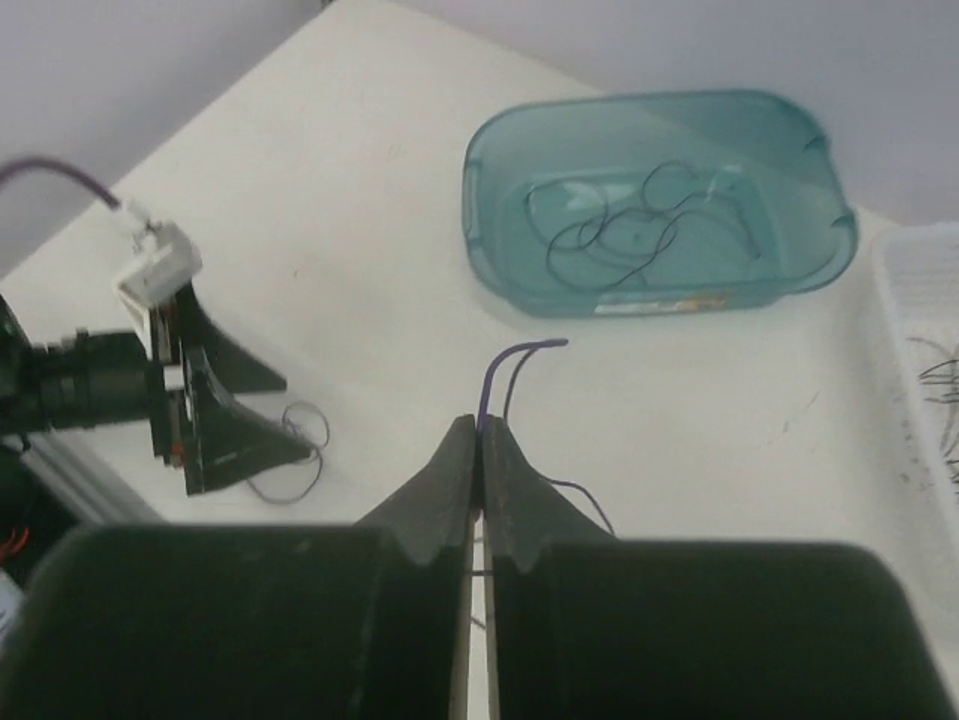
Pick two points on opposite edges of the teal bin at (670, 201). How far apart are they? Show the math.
Actual size ≈ 37.2 cm
Edges: (464, 215), (841, 192)
Size in the image = √((841 - 464)² + (215 - 192)²) = 378 px
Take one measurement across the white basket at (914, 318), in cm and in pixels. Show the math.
Actual size ≈ 29.8 cm
Edges: (913, 228), (913, 572)
Size in the image = 572 - 228 = 344 px
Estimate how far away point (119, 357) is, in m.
0.369
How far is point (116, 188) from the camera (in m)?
0.732
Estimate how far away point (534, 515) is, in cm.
8.6
